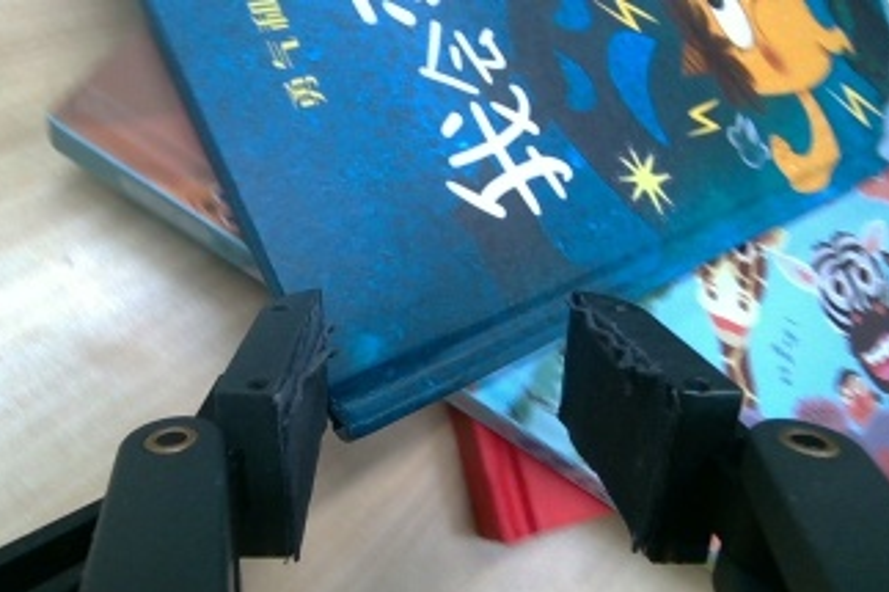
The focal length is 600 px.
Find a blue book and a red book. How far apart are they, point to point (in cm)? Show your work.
Blue book: pixel (466, 180), depth ~ 12.7 cm
Red book: pixel (513, 480), depth ~ 13.7 cm
Offset across the image ~ 6.7 cm
Depth offset = 13.7 - 12.7 = 1.0 cm
Total distance = sqrt(offset across the image**2 + depth offset**2) = sqrt(6.7**2 + 1.0**2) = 6.8 cm
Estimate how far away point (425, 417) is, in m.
0.144
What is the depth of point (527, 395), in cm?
13.2
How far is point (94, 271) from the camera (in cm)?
12.5
